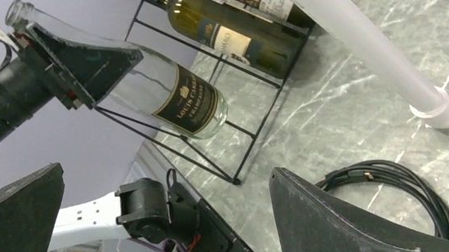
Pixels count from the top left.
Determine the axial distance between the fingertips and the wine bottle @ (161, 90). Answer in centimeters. 22.6 cm.
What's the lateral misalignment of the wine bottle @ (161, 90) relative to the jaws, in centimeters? 1.6 cm left.
